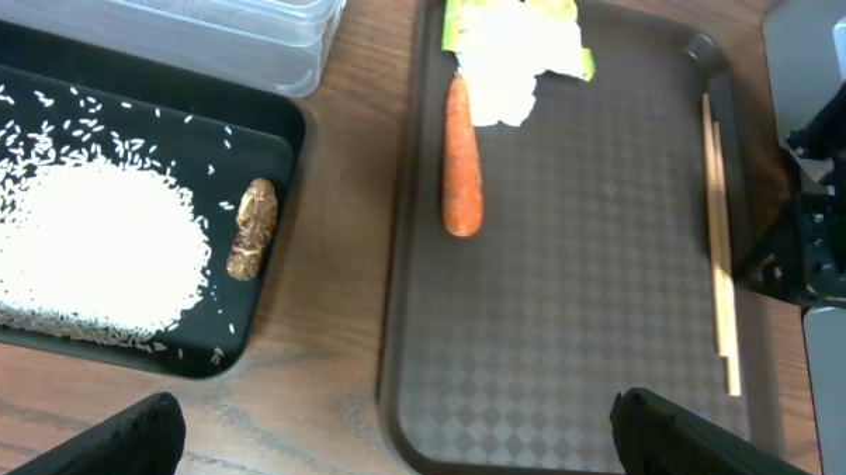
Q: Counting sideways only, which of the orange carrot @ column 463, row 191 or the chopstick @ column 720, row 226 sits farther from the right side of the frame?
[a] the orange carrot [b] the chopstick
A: a
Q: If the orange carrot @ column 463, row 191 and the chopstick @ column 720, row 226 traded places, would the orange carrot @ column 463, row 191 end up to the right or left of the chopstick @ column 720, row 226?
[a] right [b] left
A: a
